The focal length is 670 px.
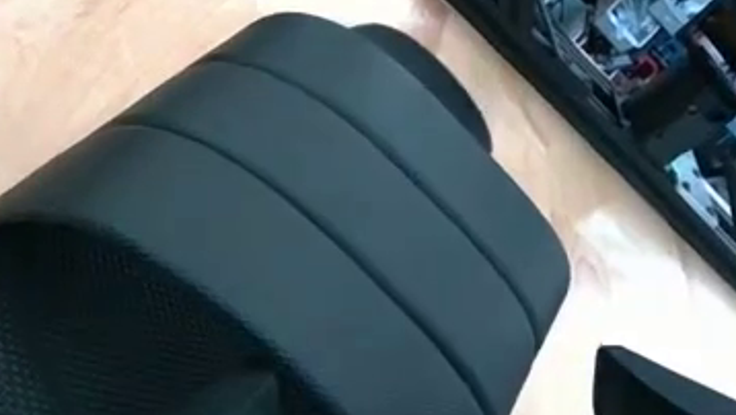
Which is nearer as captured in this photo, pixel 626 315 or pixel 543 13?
pixel 626 315

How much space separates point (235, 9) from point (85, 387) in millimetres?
171

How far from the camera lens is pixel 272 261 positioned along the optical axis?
104mm

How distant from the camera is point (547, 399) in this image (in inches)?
9.38

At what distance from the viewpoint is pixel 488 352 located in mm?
121

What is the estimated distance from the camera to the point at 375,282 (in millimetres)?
113

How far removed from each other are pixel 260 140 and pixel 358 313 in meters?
0.034

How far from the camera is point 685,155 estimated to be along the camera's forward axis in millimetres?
490

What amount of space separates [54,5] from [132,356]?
0.119 metres

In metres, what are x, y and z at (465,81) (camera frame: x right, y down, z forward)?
(0.052, -0.066, 0.359)

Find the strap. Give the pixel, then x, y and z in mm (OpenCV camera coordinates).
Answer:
[387, 309], at (3, 17, 112)

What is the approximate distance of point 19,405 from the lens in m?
0.106

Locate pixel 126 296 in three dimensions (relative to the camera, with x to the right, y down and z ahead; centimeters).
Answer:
(-4.1, 1.5, 11.2)

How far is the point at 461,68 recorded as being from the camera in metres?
0.364

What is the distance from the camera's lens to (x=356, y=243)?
0.114 meters

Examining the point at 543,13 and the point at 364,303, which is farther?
the point at 543,13

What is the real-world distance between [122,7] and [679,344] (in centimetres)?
31.6

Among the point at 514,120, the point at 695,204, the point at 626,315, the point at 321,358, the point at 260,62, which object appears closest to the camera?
the point at 321,358
